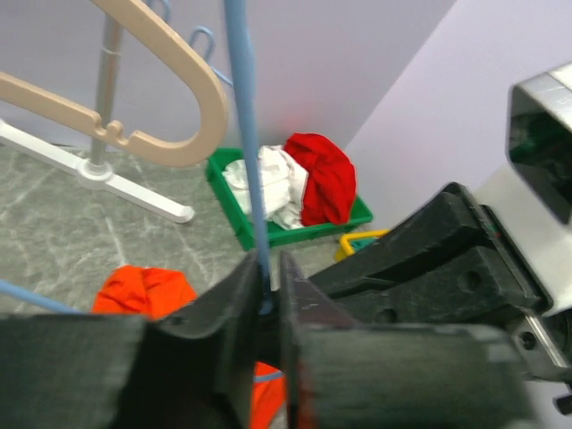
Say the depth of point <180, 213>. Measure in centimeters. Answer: 64.3
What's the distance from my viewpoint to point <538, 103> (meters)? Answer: 0.111
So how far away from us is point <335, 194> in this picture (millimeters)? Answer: 753
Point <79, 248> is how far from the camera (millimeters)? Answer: 537
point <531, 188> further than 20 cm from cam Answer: No
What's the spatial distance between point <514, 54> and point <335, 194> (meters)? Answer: 0.452
